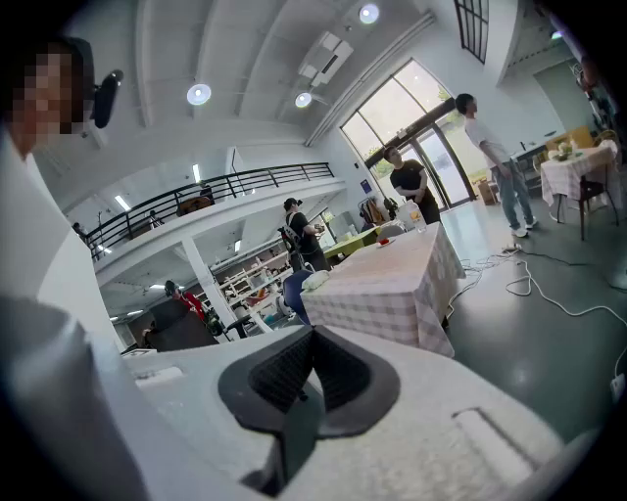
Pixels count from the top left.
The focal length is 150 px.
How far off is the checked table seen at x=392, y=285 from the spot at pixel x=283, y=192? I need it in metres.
Approximately 3.92 meters.
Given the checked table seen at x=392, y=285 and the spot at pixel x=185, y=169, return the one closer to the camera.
It's the checked table seen at x=392, y=285.
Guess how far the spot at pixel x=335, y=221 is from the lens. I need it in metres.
It's roughly 5.88 meters from the lens.
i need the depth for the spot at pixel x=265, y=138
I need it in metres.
4.21 meters or so.
